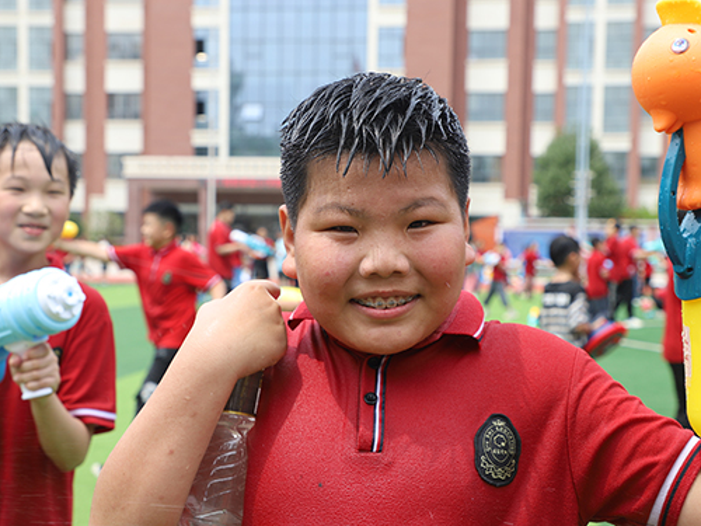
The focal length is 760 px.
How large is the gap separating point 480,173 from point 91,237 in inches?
754

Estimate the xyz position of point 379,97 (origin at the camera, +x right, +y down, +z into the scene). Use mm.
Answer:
(46, -263, 1213)

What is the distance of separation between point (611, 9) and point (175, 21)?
71.1ft

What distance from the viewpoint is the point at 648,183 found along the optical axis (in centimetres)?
3782

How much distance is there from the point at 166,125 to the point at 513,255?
760 inches

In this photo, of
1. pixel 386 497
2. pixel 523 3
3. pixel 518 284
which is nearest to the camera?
pixel 386 497

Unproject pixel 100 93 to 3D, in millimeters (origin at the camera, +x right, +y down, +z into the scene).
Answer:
(-13170, -8915, 40016)

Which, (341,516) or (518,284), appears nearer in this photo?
(341,516)

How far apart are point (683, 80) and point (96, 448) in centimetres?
540

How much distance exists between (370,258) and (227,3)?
40.8 meters

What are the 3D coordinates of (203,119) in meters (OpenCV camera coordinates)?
(-7.29, -7.11, 37.83)

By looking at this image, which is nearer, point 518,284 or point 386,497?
point 386,497

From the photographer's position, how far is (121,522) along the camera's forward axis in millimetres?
1174

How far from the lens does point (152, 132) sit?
128 feet

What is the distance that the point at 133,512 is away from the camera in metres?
1.17

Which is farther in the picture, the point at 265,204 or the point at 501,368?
the point at 265,204

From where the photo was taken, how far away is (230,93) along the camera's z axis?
39318mm

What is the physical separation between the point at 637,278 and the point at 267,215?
81.3 feet

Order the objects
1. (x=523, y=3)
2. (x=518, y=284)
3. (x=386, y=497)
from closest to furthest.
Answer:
(x=386, y=497)
(x=518, y=284)
(x=523, y=3)

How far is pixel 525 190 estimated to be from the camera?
3872 centimetres

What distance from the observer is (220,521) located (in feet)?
4.09

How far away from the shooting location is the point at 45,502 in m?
2.03

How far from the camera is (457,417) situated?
1227mm
